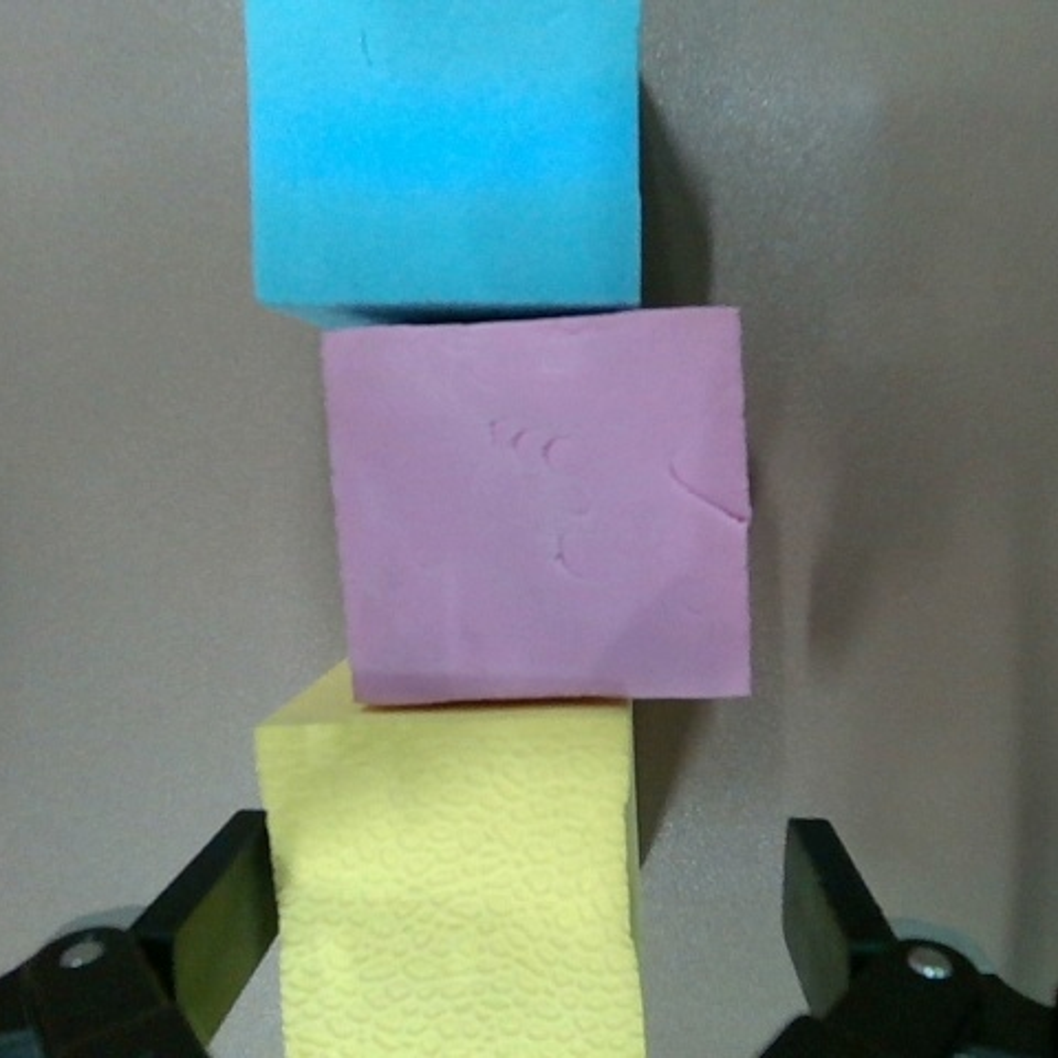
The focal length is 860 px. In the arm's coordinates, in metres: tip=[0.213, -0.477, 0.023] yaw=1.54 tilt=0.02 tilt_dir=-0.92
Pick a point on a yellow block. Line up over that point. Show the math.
Yellow block: at (455, 882)
Spot straight below the gripper: (535, 861)
Offset right in the picture ≈ -0.009 m
Offset up in the picture ≈ 0.012 m, ignoring height (the point only appears below the landing spot because of the viewpoint)
Picture right, in the arm's axes = (cos(yaw), sin(yaw)) = (cos(1.54), sin(1.54)) = (0.031, 1.000)
Picture up, in the arm's axes = (-sin(yaw), cos(yaw)) = (-1.000, 0.031)
Move = offset right * picture right + offset up * picture up = -0.009 * (0.031, 1.000) + 0.012 * (-1.000, 0.031) = (-0.012, -0.009) m
Goal = tip + move = (0.213, -0.477) + (-0.012, -0.009) = (0.201, -0.486) m
Length of the move = sqrt((-0.012)^2 + (-0.009)^2) = 0.015 m
Already lined up (within 0.02 m)? 0.015 < 0.02, so yes
